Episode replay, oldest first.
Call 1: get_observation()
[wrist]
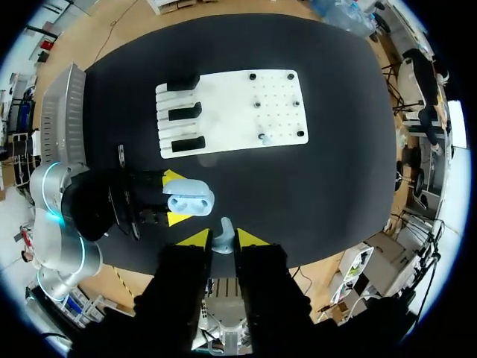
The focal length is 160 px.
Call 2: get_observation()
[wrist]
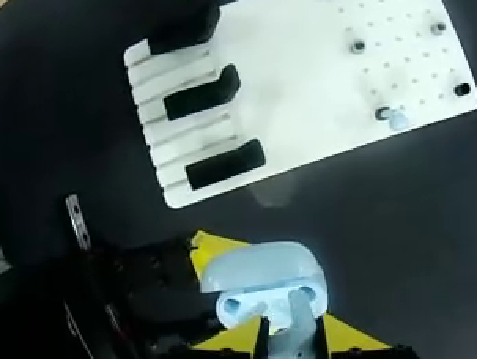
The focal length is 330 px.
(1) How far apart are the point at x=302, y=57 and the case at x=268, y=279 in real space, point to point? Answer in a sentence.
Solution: The point at x=302, y=57 and the case at x=268, y=279 are 20.2cm apart.
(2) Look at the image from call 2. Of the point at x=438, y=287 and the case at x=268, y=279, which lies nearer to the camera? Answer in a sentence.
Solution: In the depth comparison of the point at x=438, y=287 and the case at x=268, y=279, the closer one is the case at x=268, y=279.
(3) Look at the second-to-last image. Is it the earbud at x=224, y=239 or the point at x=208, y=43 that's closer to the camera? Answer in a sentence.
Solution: Out of the earbud at x=224, y=239 and the point at x=208, y=43, closest to the camera is the earbud at x=224, y=239.
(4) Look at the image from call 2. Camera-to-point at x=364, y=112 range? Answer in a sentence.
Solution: The point at x=364, y=112 has a depth from the camera of 25.7cm.
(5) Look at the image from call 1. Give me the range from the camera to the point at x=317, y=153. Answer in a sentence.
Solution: The distance from the camera to the point at x=317, y=153 is 29.4cm.
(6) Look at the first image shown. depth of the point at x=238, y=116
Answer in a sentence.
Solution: Measured from the camera, the point at x=238, y=116 is 28.0cm away.
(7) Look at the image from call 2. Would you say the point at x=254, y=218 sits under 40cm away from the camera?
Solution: Yes.
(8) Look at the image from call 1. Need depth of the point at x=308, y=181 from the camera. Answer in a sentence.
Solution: Seen from the camera, the point at x=308, y=181 lies at a depth of 30.6cm.
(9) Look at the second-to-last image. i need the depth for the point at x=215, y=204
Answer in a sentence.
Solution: Seen from the camera, the point at x=215, y=204 lies at a depth of 31.9cm.
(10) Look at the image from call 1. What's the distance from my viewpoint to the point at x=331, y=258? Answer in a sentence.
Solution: The scene depth at the point at x=331, y=258 is 111.0cm.
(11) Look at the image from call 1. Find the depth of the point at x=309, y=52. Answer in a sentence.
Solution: Looking through the camera, the point at x=309, y=52 is about 24.7cm away.
